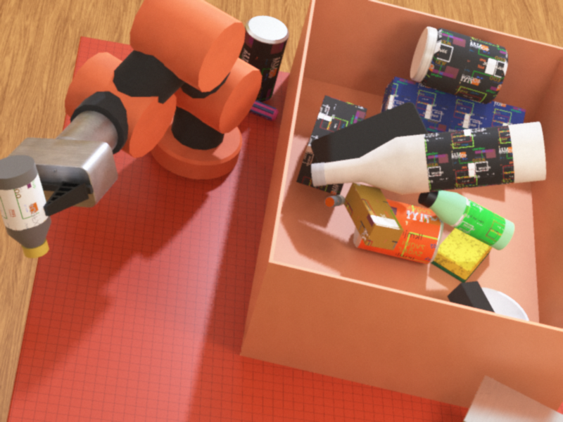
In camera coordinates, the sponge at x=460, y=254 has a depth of 175 centimeters.
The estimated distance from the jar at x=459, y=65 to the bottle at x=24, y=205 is 70 centimeters.
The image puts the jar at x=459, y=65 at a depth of 182 centimeters.
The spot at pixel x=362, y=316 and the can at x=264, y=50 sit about 53 centimeters from each other.
